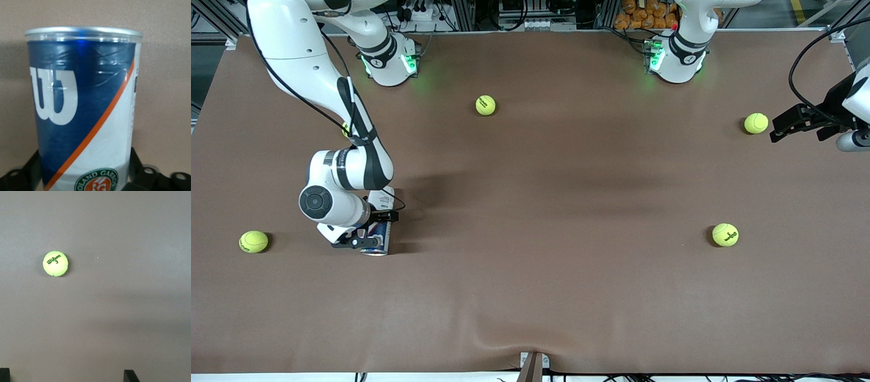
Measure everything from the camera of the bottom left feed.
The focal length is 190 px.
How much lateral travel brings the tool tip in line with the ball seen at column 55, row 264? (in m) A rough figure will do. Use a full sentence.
Lining my fingers up with the ball seen at column 55, row 264 takes a sideways move of 0.05 m left.
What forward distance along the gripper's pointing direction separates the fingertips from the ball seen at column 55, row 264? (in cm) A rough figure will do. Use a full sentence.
Along the tool axis, the ball seen at column 55, row 264 sits beyond the tool tip by 36 cm.
